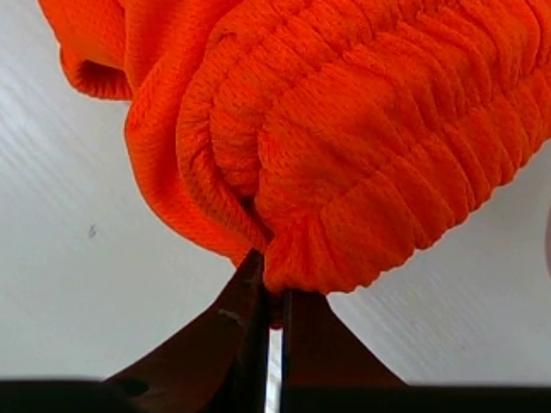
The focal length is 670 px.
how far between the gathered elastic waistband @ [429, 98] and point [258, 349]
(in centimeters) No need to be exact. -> Around 7 centimetres.
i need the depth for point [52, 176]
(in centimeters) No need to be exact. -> Around 25 centimetres.
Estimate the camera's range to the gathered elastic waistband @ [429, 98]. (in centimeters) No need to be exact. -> Around 13 centimetres.
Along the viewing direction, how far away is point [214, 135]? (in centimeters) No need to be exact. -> Around 14 centimetres.
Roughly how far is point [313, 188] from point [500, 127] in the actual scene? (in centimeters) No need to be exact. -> Around 4 centimetres.
